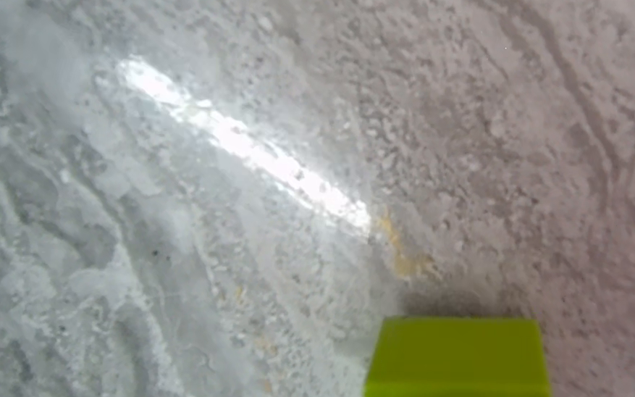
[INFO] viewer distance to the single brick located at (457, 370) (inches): 3.3
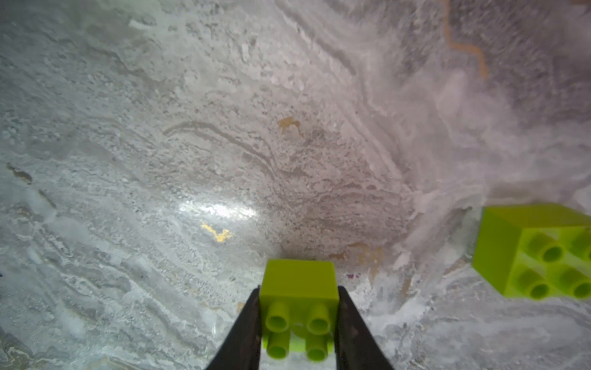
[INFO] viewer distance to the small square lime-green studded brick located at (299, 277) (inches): 3.6
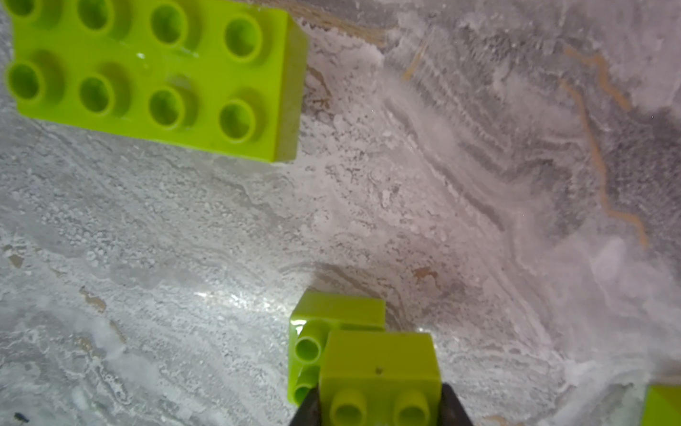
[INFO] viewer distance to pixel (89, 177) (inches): 5.2
